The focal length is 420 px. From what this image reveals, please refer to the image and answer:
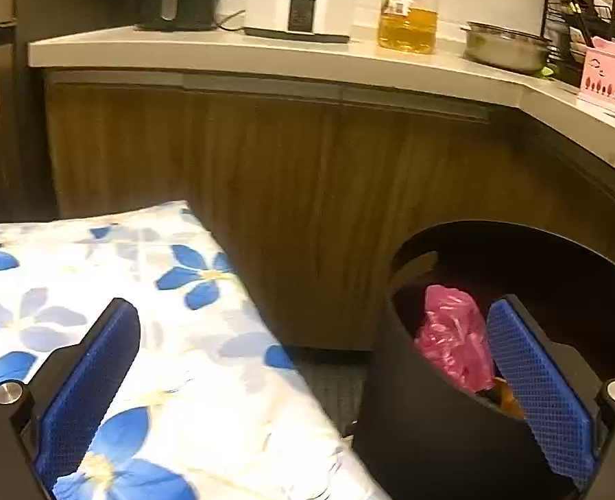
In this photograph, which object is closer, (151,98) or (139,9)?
(151,98)

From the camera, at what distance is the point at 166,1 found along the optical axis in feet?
2.781

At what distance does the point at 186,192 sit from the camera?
2.709ft

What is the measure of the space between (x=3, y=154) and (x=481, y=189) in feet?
3.176

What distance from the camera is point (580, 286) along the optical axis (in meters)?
0.322

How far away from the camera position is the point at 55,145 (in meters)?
0.779

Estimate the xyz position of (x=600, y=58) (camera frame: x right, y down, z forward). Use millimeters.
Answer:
(572, -346, 611)

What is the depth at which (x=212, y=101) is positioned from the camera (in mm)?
730

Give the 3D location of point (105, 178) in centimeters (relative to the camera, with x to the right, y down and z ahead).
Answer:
(-42.9, -13.9, 81.6)

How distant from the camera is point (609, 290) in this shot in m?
0.297

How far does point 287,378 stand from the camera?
293 millimetres

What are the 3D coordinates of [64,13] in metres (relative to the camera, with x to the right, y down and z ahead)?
(-0.564, -0.516, 0.737)

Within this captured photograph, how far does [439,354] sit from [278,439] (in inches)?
5.68

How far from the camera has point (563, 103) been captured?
0.534 m

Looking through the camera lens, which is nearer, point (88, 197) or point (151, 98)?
point (151, 98)

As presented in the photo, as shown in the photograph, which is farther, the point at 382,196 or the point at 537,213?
the point at 382,196

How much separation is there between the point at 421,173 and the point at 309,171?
220 mm

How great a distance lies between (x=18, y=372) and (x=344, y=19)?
3.189ft

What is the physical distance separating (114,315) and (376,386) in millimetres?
208

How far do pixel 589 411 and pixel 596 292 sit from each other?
0.313 metres

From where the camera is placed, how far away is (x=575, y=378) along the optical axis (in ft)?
0.244

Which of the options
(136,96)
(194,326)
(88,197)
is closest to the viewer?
(194,326)

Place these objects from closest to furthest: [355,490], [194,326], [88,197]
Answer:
[355,490]
[194,326]
[88,197]
